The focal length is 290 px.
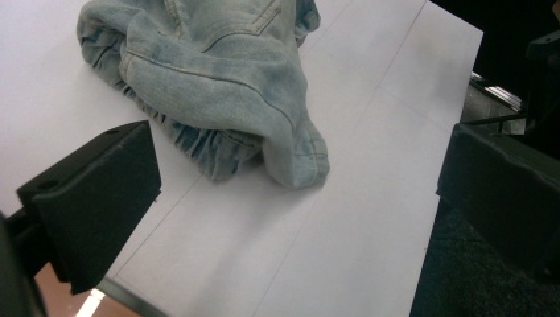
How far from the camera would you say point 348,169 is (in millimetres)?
275

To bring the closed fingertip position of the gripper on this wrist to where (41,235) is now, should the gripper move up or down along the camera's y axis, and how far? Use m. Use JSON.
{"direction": "down", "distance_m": 0.020}

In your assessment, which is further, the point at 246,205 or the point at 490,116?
the point at 490,116

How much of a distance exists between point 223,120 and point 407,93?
0.266 m

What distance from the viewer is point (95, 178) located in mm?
63

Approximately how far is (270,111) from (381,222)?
15.2 centimetres

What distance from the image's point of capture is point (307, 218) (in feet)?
0.790

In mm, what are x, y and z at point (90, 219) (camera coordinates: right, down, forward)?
(-41, 13, 62)

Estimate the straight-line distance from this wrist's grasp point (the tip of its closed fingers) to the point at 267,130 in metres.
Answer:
0.068

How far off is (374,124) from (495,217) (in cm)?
25.0

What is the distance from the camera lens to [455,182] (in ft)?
0.275

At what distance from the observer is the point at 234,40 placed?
198 millimetres

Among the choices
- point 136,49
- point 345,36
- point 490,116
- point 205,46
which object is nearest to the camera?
point 136,49

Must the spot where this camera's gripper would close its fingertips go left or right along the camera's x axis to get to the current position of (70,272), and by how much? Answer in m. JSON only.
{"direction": "left", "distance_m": 0.049}

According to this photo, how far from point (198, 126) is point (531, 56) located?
0.308 metres

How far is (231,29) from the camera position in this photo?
201 mm

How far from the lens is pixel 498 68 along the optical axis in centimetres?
135.2

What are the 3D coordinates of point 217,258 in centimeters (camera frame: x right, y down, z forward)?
(-4.6, 7.3, 20.9)

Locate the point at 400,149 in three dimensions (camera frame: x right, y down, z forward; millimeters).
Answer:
(129, -9, 305)

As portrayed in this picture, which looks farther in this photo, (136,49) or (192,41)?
(192,41)

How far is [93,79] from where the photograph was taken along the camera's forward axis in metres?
0.249

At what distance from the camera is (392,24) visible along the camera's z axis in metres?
0.409

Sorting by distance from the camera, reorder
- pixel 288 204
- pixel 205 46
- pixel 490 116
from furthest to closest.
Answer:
pixel 490 116, pixel 288 204, pixel 205 46

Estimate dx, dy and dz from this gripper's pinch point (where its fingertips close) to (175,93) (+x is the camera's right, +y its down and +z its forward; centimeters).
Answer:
(-7.1, -3.7, 7.2)

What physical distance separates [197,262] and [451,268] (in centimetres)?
21.5

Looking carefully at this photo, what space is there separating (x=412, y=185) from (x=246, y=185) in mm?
168

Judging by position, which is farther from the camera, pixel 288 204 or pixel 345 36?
pixel 345 36
